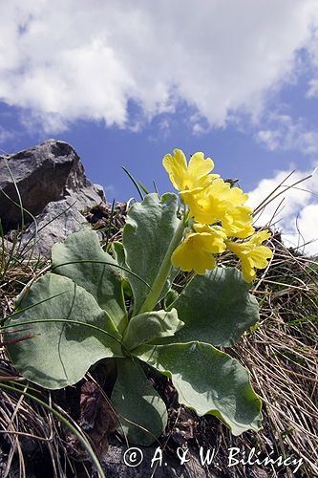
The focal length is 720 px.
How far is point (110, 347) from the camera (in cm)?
33.2
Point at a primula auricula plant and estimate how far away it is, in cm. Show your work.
Location: (155, 304)
Edge pixels: (60, 387), (246, 195)
Size in the image = √((246 − 60)² + (387 − 195)²) = 267 px
Actual size ≈ 12.2 cm
Distance from the camera = focal length × actual size / size in the image = 720 × 12.2 / 267 = 32.9 cm
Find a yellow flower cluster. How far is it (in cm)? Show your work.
Location: (214, 218)
Edge pixels: (176, 149), (248, 281)
Size in the image = √((248 − 176)² + (281 − 149)²) = 150 px
Actual size ≈ 6.5 cm
Distance from the camera = focal length × actual size / size in the image = 720 × 6.5 / 150 = 31.2 cm
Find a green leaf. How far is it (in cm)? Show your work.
Location: (207, 382)
Edge pixels: (142, 345), (261, 419)
Size in the image = √((261 − 142)² + (419 − 345)²) = 140 px
Actual size ≈ 6.3 cm
Distance from the camera = focal length × actual size / size in the image = 720 × 6.3 / 140 = 32.4 cm
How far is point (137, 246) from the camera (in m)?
0.360
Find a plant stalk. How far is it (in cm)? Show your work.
Location: (162, 271)
Edge pixels: (142, 313), (183, 221)
Size in the image = √((183 − 142)² + (313 − 221)²) = 101 px
Actual size ≈ 4.6 cm
Distance from the camera = focal length × actual size / size in the image = 720 × 4.6 / 101 = 32.8 cm
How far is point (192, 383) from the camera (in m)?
0.325
